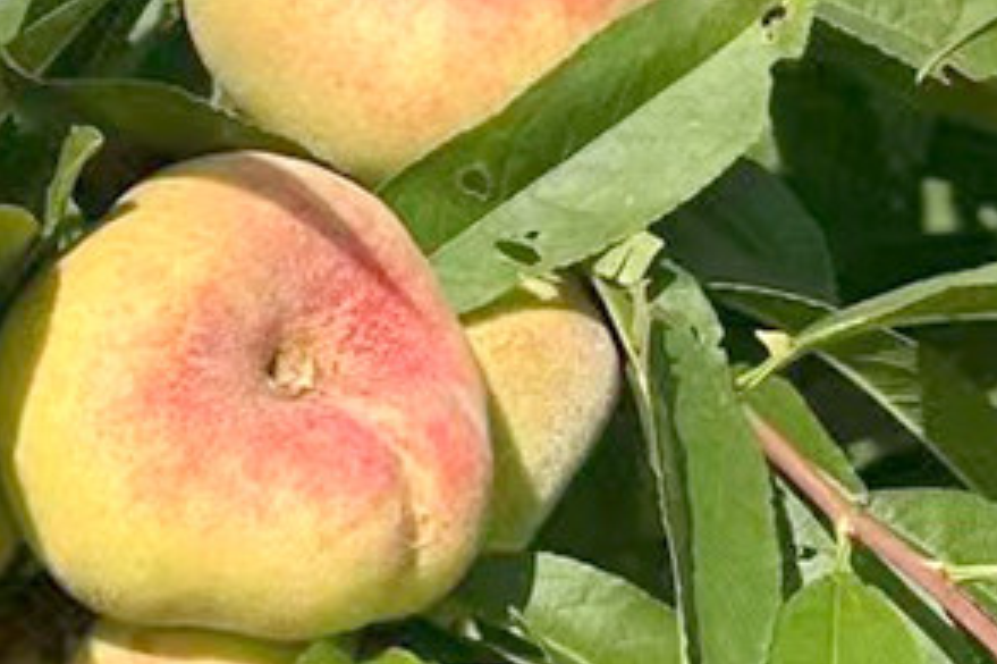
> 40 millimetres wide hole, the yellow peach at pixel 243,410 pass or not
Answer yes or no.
no
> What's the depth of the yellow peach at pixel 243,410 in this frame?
779 millimetres
